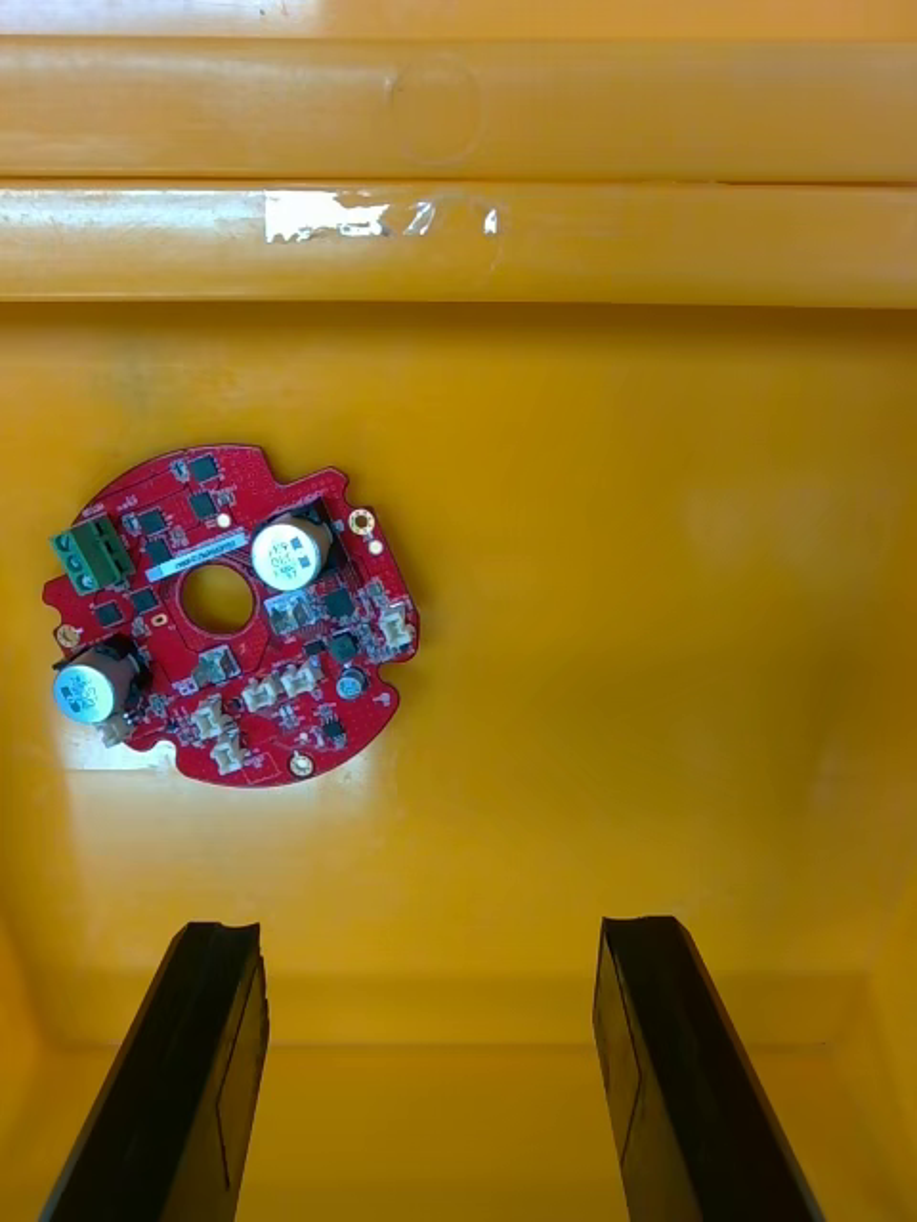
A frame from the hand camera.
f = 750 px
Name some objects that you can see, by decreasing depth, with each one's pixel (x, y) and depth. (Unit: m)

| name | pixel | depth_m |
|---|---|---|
| red circuit board | [300, 690] | 0.193 |
| yellow plastic bin | [608, 319] | 0.165 |

